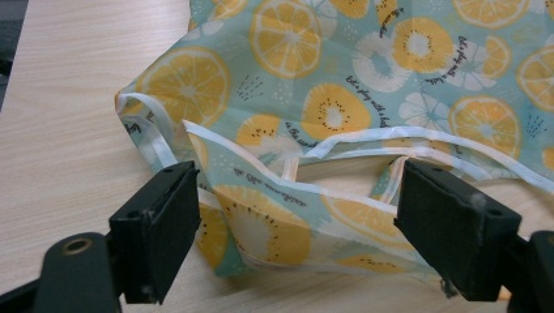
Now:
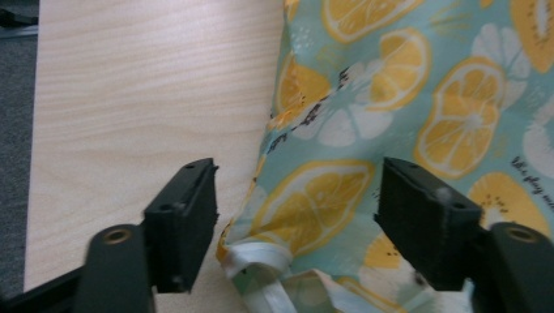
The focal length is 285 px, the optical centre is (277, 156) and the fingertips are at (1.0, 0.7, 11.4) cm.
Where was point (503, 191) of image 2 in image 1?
[340, 97]
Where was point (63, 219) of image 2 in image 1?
[23, 121]
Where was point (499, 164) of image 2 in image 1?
[334, 79]
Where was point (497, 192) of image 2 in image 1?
[335, 97]
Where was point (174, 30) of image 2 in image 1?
[124, 22]
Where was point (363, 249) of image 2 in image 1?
[235, 132]
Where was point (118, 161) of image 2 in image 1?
[70, 92]
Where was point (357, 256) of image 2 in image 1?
[231, 137]
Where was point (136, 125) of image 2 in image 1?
[87, 73]
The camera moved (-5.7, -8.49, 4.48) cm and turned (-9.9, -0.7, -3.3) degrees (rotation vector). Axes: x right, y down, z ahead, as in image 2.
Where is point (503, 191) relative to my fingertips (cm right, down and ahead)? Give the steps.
In image 1: (340, 97)
Lens distortion: small
Corrected for the turn = (340, 97) rotated by (9.9, 0.7, 3.3) degrees = (352, 47)
Shift in x = 352 − 503 = -151 px
Pixels from centre = 352 − 277 = 75 px
Depth = (focal length × move right − pixels from centre × move ahead) ÷ shift = (285 × (-5.7) − 75 × 4.48) ÷ (-151) = (-1624.5 − 336) ÷ (-151) = -1960.5 ÷ (-151) = 13.0 cm
Right of the camera ≈ 10.5 cm
Down from the camera ≈ 1.6 cm
From the fingertips = (right, down, depth) − fingertips = (10.5, 1.6, 13.0) − (1.0, 0.7, 11.4) = (9.5, 0.9, 1.6) cm
Between the fingers? no
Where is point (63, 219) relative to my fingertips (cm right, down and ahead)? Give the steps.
In image 1: (23, 121)
Lens distortion: small
Corrected for the turn = (23, 121) rotated by (9.9, 0.7, 3.3) degrees = (23, 55)
Shift in y = 55 − 219 = -164 px
Pixels from centre = 55 − 156 = -101 px
Depth = (focal length × move down − pixels from centre × move ahead) ÷ shift = (285 × (-8.49) − (-101) × 4.48) ÷ (-164) = (-2419.65 − (-452.48)) ÷ (-164) = -1967.17 ÷ (-164) = 12.0 cm
Right of the camera = (x − centre x) × depth ÷ focal length = (63 − 277) × 12.0 ÷ 285 = -9.0 cm
Down from the camera = (y − centre y) × depth ÷ focal length = (219 − 156) × 12.0 ÷ 285 = 2.7 cm
From the fingertips = (right, down, depth) − fingertips = (-9.0, 2.7, 12.0) − (1.0, 0.7, 11.4) = (-10.0, 2.0, 0.6) cm
Between the fingers? no
